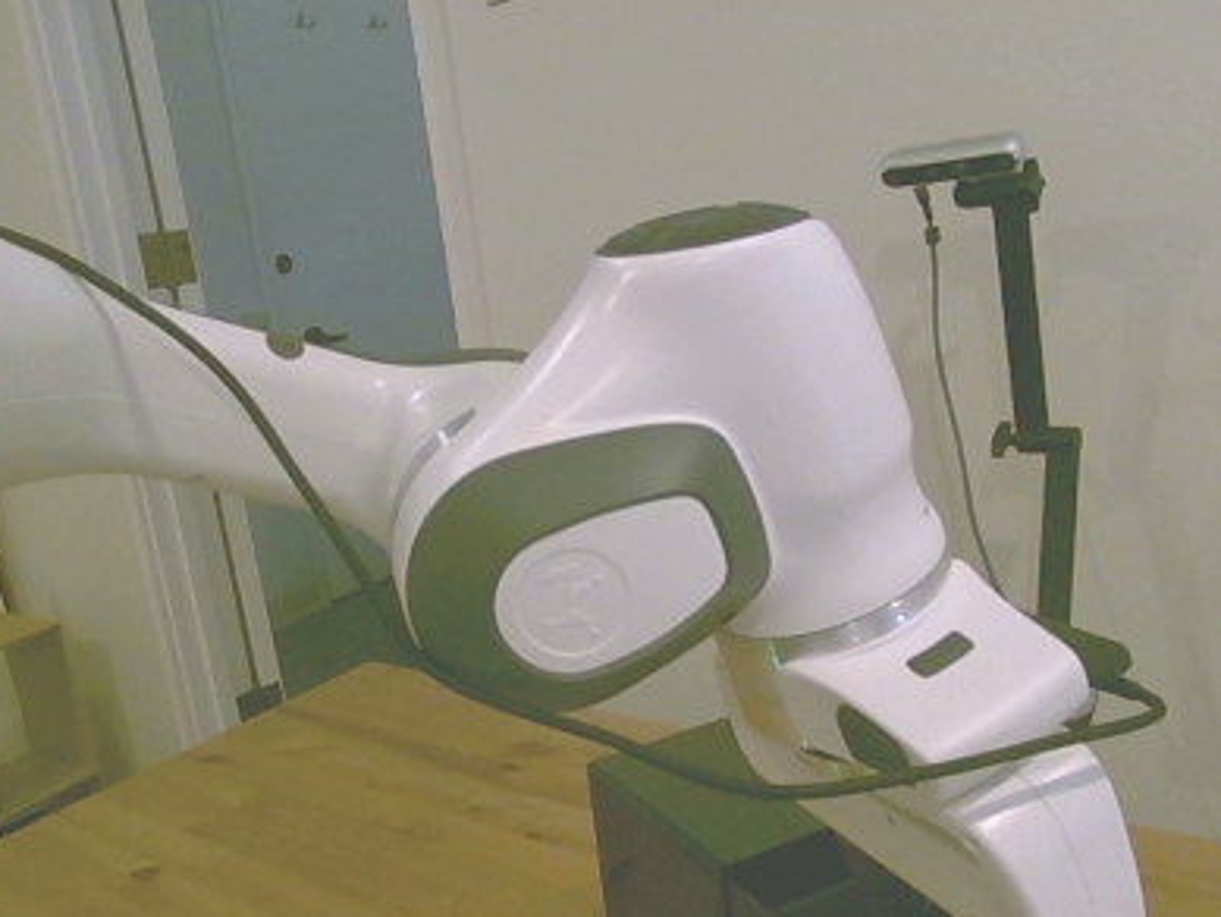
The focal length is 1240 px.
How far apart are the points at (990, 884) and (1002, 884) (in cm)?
2.2
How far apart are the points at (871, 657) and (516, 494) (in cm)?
12.8
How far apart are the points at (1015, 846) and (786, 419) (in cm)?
14.1
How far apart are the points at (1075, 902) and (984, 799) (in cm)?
4.1
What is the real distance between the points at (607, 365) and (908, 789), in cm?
15.7
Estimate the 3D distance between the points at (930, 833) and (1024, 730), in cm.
6.8
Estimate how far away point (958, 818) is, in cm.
36.9
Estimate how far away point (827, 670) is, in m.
0.39
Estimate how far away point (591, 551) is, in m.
0.35
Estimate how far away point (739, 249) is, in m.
0.36
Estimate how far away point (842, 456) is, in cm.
37.2
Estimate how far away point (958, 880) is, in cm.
41.0
